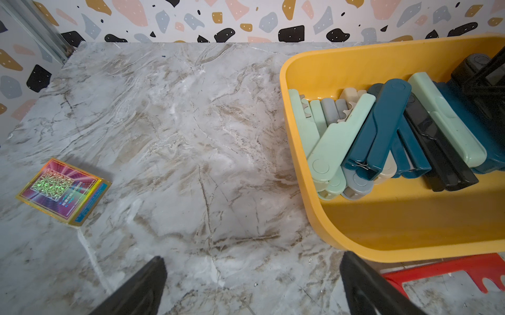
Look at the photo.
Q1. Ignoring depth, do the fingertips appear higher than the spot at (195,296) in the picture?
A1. yes

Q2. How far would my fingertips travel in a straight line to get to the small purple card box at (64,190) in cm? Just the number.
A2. 26.8

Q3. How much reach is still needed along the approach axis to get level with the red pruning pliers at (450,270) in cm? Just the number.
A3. 4.8

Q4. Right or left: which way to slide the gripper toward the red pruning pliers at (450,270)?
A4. right

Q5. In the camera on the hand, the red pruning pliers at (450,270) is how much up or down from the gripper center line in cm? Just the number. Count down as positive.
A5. +7.7

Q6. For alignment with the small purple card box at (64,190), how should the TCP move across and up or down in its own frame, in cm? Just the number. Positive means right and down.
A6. [-23.5, +4.1]

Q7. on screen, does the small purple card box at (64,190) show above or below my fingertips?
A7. above

